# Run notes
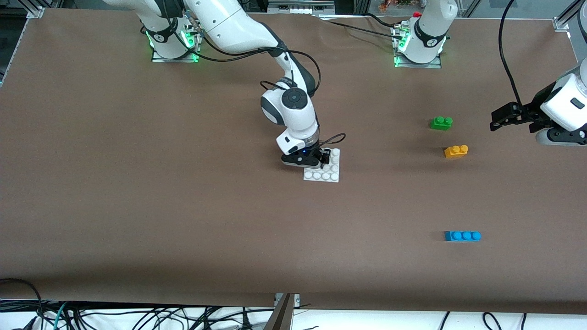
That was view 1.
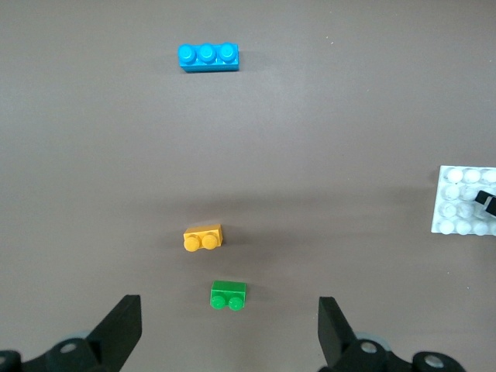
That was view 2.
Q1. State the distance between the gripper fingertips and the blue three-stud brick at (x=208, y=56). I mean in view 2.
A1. ~39.6cm

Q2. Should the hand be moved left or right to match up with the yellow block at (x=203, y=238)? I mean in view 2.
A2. left

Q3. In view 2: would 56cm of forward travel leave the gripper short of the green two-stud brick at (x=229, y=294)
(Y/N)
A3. N

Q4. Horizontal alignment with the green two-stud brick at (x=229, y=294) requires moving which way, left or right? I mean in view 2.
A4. left

